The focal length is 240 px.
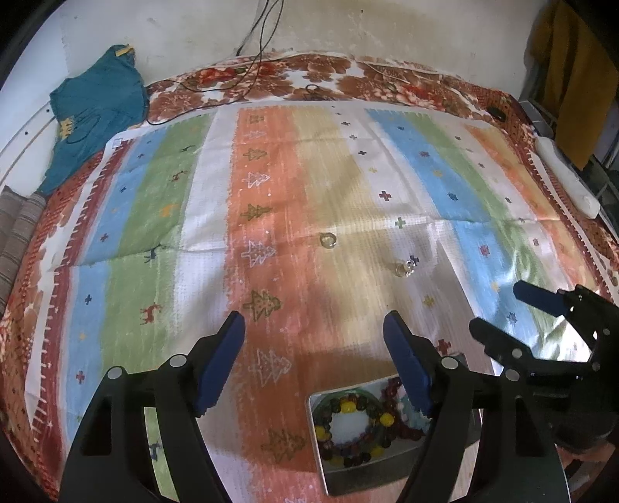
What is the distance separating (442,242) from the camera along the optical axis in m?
0.291

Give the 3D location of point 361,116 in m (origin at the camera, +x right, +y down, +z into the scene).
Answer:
(0.112, -0.321, 0.477)

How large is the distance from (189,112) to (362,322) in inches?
24.41

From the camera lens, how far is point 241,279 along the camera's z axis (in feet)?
0.833

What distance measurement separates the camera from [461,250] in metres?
0.286

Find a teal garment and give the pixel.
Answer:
(97,112)

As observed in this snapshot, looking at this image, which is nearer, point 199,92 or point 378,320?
point 378,320

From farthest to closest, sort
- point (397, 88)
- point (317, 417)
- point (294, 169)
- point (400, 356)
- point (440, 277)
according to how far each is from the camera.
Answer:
point (397, 88) → point (294, 169) → point (440, 277) → point (317, 417) → point (400, 356)

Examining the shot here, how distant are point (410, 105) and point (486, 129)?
28.6 centimetres

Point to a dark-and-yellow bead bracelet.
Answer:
(354, 433)

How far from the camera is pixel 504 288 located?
10.36 inches

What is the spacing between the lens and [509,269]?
280mm

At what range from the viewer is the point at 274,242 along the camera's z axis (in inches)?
11.15

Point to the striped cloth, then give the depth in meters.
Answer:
[271,186], 0.332 meters

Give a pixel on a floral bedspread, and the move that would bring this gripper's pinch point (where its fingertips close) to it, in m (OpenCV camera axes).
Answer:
(310, 77), offset (-0.011, -0.561, 0.433)

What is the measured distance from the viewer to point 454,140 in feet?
1.564

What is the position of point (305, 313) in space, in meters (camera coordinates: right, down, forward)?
(-0.009, 0.061, 0.240)

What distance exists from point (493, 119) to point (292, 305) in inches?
37.40

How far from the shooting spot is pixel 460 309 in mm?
240

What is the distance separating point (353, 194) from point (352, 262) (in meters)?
0.111

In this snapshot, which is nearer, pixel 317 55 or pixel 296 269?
pixel 296 269

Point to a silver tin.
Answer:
[362,476]
